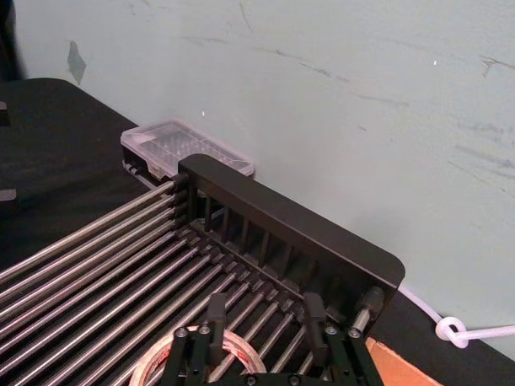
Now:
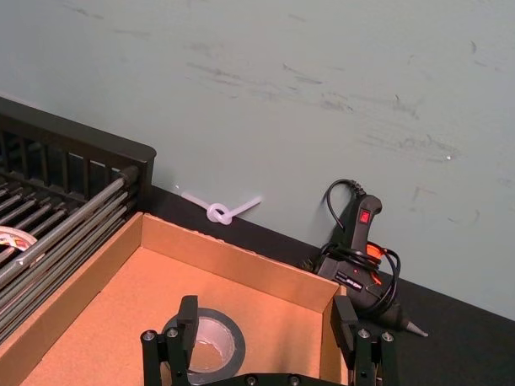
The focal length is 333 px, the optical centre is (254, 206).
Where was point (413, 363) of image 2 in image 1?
out of view
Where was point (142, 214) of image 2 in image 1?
[375, 343]
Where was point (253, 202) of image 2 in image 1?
[508, 332]
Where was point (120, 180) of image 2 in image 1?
[366, 313]
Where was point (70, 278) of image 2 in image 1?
out of view
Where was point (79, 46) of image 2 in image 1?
[310, 108]
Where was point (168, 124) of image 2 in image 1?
[404, 209]
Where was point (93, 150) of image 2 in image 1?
[327, 254]
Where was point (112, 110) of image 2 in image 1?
[332, 179]
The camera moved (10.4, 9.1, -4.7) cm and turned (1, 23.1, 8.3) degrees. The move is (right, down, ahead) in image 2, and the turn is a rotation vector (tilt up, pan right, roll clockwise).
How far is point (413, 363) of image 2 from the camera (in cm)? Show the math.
Same point in image 1: out of view, so can't triangulate
Estimated depth ≈ 28.9 cm
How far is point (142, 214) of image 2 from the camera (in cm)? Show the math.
Same point in image 1: (375, 343)
Lens distortion: small
Corrected for the turn = (375, 343) rotated by (-1, -23.1, -8.3) degrees = (254, 332)
Shift in y = 332 - 214 = 118 px
Pixels from centre = 332 - 206 = 126 px
Depth = (focal length · move down - pixels from centre · move ahead) / shift = (333 · 9.1 - 126 · (-4.7)) / 118 = (3030.3 - (-592.2)) / 118 = 3622.5 / 118 = 30.7 cm
